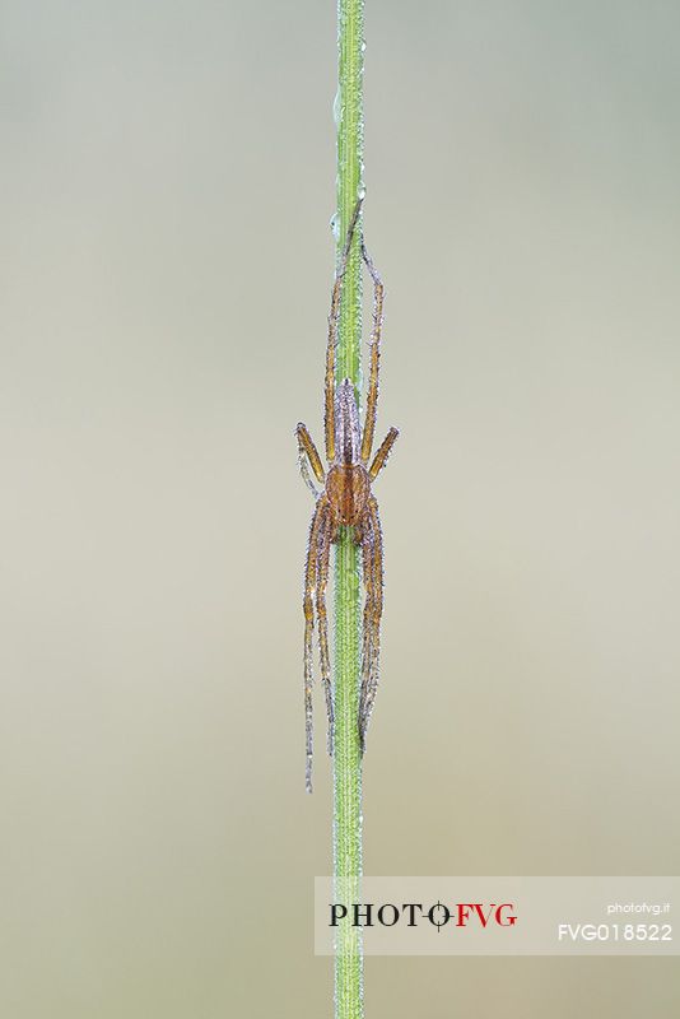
What's the camera's distance to the spider at pixel (341, 510)? A rough figure will do. Tell me briefly.
88 millimetres or so.
What size is the spider at pixel (341, 510) along its longest edge? A rough figure will do. Tell me briefly.
About 30 millimetres.
